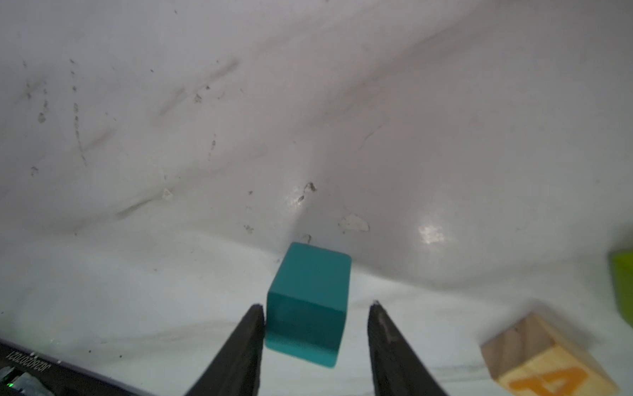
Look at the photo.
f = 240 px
From the viewpoint of this photo, the surface at (242, 258) is 12.7 cm away.
The additional distance from the camera to the surface at (157, 151), beyond the surface at (231, 13), is 2.9 cm.
The depth of the surface at (273, 151) is 10.1 cm.
Weighing the surface at (476, 22) against the surface at (445, 270) for camera distance, the nearer is the surface at (476, 22).
Taking depth into account, the surface at (476, 22) and the surface at (231, 13) are 8.3 cm apart.
